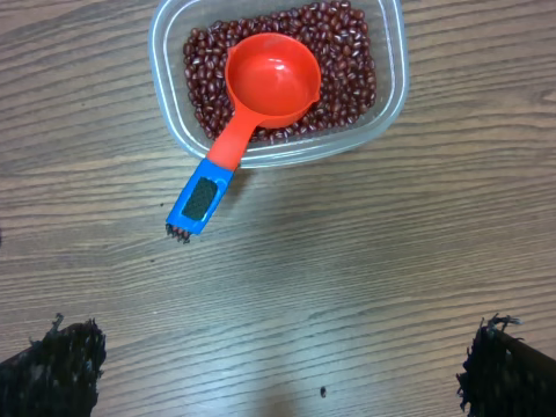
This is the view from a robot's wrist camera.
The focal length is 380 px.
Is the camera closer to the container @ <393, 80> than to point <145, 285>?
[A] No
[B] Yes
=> [B] Yes
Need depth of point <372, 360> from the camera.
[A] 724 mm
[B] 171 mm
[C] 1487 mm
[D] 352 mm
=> [D] 352 mm
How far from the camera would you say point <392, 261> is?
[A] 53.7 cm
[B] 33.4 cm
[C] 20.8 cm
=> [B] 33.4 cm
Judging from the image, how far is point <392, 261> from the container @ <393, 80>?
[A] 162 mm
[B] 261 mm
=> [A] 162 mm
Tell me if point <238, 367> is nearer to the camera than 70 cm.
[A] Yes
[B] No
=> [A] Yes
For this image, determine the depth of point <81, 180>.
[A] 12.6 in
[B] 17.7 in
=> [A] 12.6 in
